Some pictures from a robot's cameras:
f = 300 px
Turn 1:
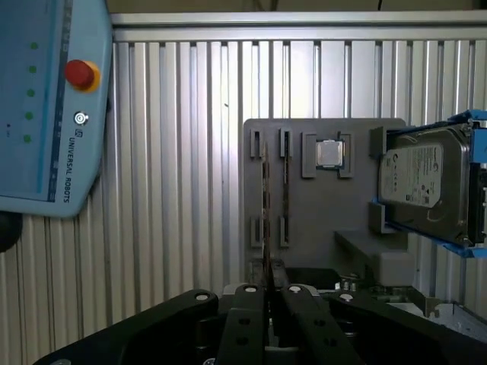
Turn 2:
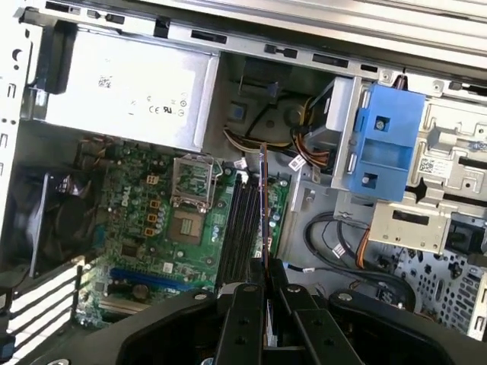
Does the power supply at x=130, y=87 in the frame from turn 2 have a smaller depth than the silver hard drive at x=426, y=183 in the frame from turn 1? yes
